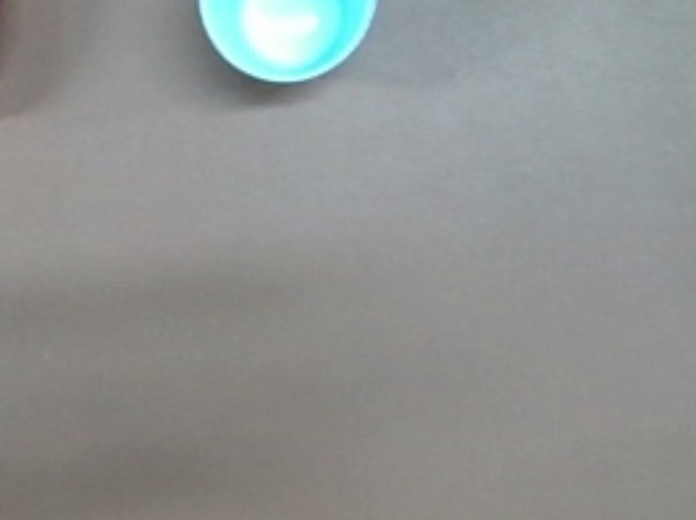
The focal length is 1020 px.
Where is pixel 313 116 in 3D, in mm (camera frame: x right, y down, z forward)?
(-20, -74, 551)

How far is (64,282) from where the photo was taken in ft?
1.824

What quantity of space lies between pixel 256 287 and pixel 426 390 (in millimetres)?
110

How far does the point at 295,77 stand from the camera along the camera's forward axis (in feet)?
1.656

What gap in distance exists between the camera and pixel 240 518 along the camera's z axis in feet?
1.881

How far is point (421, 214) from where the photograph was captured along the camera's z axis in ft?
1.831

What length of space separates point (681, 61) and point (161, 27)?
0.264 metres

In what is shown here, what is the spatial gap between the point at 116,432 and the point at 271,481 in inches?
3.68

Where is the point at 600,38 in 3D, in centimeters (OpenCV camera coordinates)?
(12.3, -10.9, 55.2)

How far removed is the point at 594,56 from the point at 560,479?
0.224m

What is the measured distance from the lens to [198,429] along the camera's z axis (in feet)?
1.860

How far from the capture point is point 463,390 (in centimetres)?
56.9

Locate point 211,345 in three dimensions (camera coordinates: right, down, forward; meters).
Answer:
(-0.076, 0.047, 0.562)

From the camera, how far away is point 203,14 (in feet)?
1.645

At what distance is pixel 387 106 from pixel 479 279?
0.104 metres

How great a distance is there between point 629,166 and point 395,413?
176 mm

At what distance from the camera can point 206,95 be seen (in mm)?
548

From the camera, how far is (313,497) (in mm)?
573
